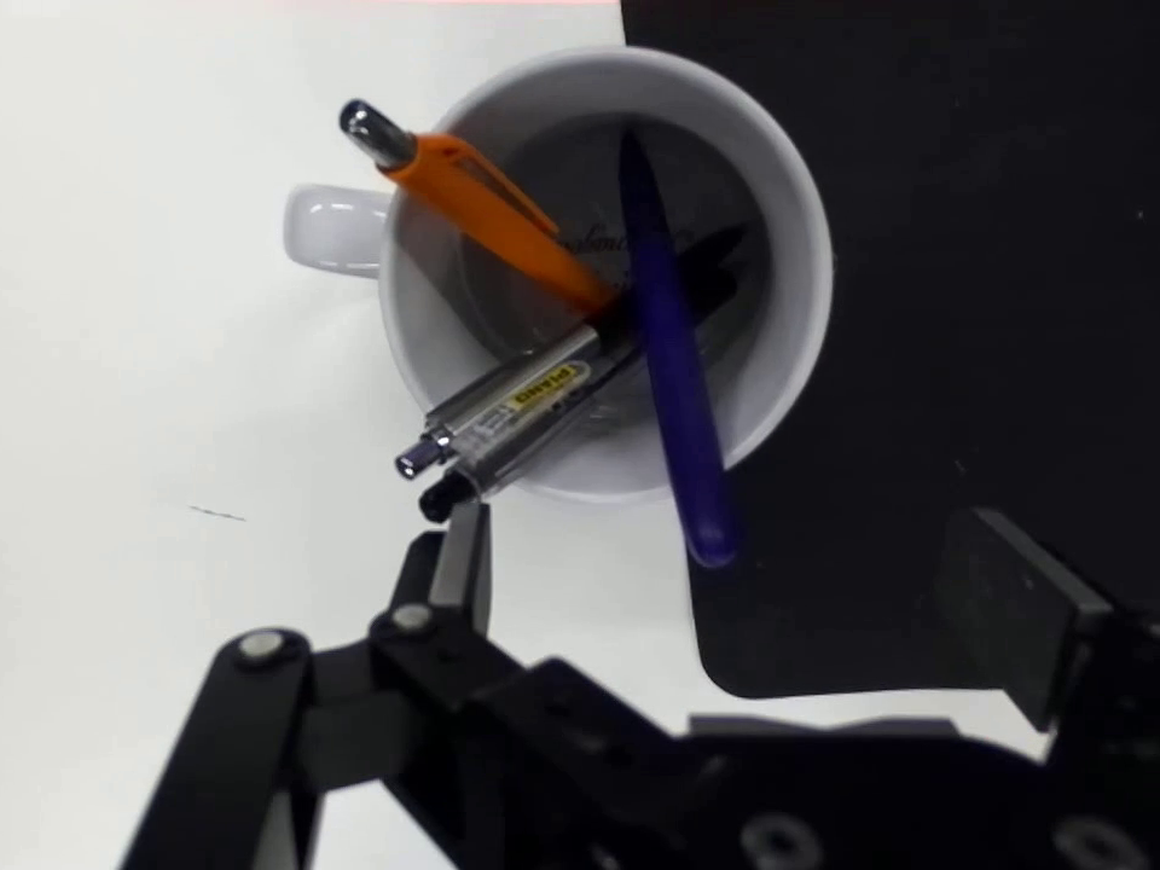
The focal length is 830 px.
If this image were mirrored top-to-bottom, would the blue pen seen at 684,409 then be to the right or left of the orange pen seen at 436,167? right
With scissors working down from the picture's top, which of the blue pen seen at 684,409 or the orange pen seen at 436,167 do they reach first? the orange pen
